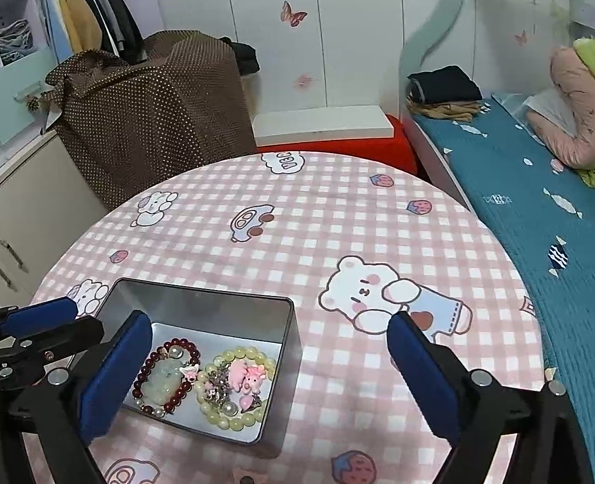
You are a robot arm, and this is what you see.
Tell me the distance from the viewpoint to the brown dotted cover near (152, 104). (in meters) Close to 0.678 m.
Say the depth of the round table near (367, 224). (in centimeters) About 32.9 cm.
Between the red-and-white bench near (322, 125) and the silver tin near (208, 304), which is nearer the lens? It looks like the silver tin is nearer.
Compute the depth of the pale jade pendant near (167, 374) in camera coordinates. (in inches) It's about 8.5 in away.
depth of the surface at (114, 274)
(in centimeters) The surface at (114, 274) sits about 31.0 cm away.
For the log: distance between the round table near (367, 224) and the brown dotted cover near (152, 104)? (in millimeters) Approximately 661 mm.
